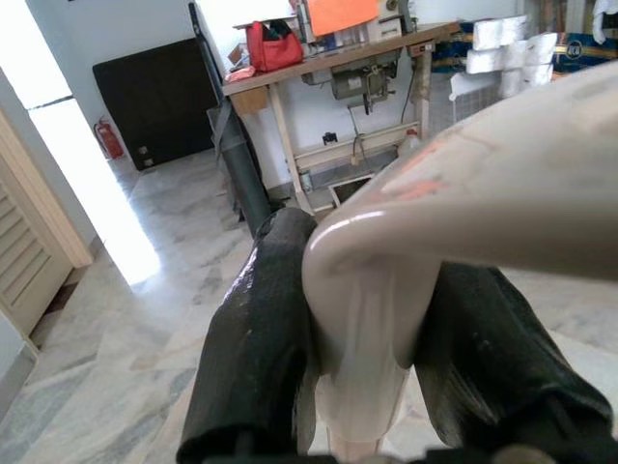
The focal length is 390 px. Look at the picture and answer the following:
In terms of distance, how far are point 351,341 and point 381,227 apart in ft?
0.066

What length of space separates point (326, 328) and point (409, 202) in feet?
0.083

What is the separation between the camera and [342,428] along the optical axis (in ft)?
0.313

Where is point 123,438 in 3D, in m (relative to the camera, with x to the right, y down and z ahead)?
(-0.502, 0.581, 1.039)

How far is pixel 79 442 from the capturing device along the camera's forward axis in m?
1.058

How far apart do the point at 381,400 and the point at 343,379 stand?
17 mm

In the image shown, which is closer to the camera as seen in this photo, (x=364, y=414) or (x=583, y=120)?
(x=583, y=120)

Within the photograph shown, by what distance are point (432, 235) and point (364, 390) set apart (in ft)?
0.120

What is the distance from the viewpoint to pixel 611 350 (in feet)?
3.072

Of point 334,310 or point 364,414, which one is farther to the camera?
point 364,414

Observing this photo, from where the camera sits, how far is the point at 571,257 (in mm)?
61

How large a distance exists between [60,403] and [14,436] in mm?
127

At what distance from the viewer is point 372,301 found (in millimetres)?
61

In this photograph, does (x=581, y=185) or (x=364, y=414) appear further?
(x=364, y=414)

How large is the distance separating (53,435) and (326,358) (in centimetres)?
139.2

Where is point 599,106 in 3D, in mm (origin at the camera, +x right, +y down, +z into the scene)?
(45, -18, 60)

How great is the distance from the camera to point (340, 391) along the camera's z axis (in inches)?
3.15

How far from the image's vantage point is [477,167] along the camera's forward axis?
0.063m

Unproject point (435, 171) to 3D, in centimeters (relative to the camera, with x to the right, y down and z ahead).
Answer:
(2.2, -0.9, 6.7)

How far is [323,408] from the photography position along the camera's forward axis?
0.293 feet

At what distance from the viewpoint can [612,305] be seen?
103.9 centimetres
